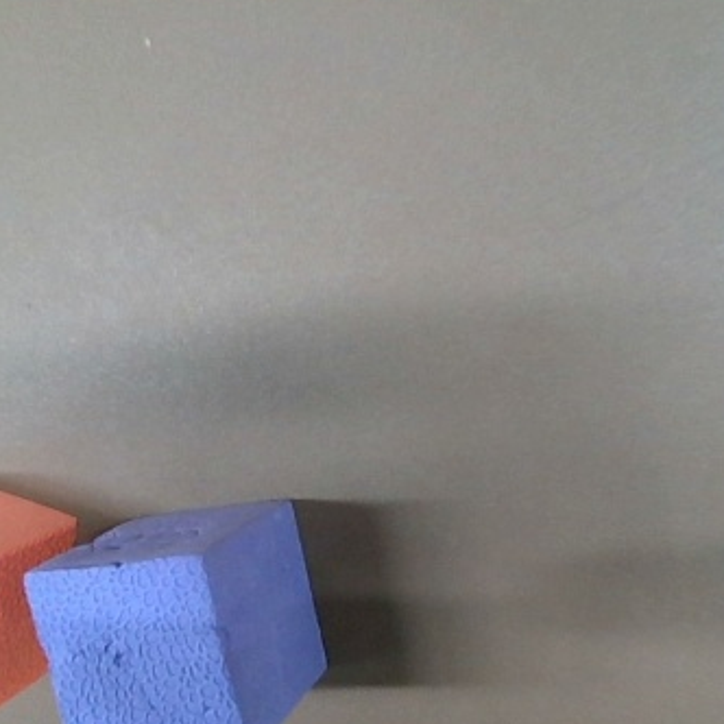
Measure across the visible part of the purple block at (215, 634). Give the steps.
True span ≈ 7.9 cm
Opposite edges: (50, 670), (314, 613)
Apparent span = √((314 - 50)² + (670 - 613)²) = 270 px
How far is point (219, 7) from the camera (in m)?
0.242
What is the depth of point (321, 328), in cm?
25.3
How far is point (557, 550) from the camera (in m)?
0.246
